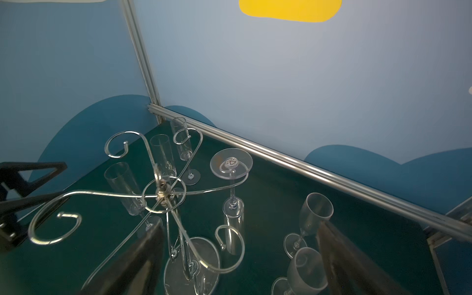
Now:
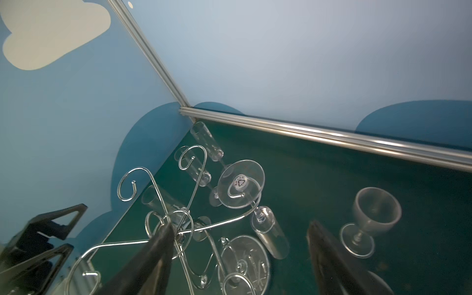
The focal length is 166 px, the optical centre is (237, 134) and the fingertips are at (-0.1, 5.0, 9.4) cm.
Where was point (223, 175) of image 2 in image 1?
[216, 156]
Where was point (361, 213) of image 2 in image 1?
[309, 209]
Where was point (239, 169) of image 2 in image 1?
[229, 153]
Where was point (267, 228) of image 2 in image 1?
[236, 215]
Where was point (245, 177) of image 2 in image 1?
[236, 159]
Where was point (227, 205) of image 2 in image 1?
[219, 175]
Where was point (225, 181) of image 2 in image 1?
[218, 160]
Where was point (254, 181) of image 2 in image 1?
[243, 164]
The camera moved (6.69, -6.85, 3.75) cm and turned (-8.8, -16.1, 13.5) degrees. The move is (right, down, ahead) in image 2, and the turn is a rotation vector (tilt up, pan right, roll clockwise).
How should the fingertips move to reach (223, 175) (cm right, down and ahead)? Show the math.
In image 1: (216, 156)
Lens distortion: small
Without the rotation = (216, 156) rotated by (8.8, 16.1, -13.5) degrees = (265, 129)
Disparity in y = 129 - 175 = -46 px
Pixels from centre = 129 - 134 = -5 px
Depth = (focal length · move down - pixels from centre · move ahead) / disparity = (166 · (-6.85) - (-5) · 3.75) / (-46) = (-1137.1 - (-18.75)) / (-46) = -1118.35 / (-46) = 24.3 cm
Right of the camera ≈ -2.0 cm
Down from the camera ≈ 5.7 cm
From the fingertips = (right, down, depth) - fingertips = (-2.0, 5.7, 24.3) - (-0.1, 5.0, 9.4) = (-1.9, 0.7, 14.9) cm
Would closing now pinch that exact spot? no
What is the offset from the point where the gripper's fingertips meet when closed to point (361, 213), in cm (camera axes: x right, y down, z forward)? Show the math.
In image 1: (309, 209)
Lens distortion: small
Without the rotation = (309, 209) rotated by (8.8, 16.1, -13.5) degrees = (384, 165)
Disparity in y = 165 - 213 = -48 px
Pixels from centre = 165 - 134 = 31 px
Depth = (focal length · move down - pixels from centre · move ahead) / disparity = (166 · (-6.85) - 31 · 3.75) / (-48) = (-1137.1 - 116.25) / (-48) = -1253.35 / (-48) = 26.1 cm
Right of the camera ≈ 19.6 cm
Down from the camera ≈ 11.7 cm
From the fingertips = (right, down, depth) - fingertips = (19.6, 11.7, 26.1) - (-0.1, 5.0, 9.4) = (19.7, 6.7, 16.7) cm
Would closing now pinch that exact spot? no
